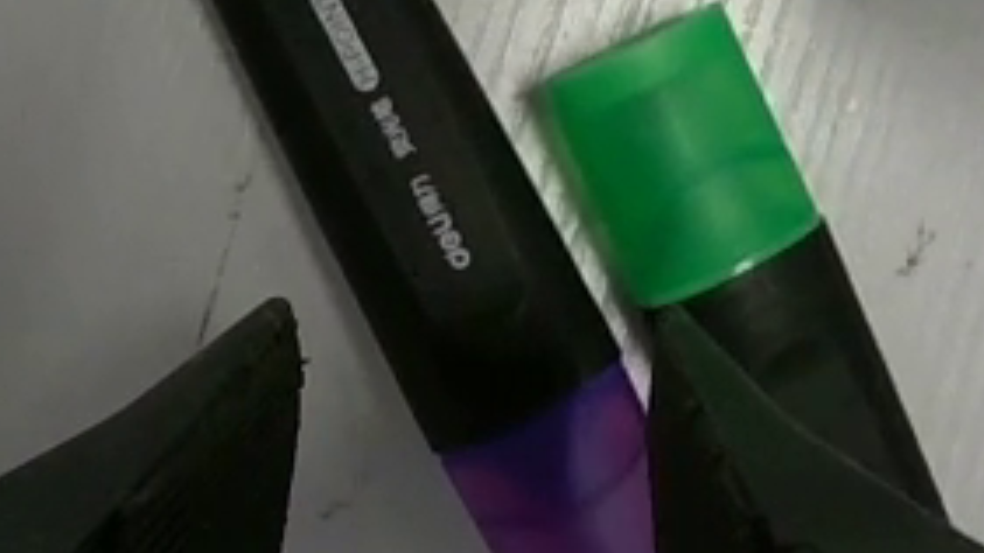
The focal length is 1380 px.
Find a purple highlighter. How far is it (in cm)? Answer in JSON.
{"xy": [481, 313], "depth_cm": 17.0}
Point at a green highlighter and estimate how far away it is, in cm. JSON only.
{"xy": [691, 190], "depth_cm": 17.3}
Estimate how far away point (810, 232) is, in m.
0.177
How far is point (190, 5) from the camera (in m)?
0.177
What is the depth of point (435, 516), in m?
0.184
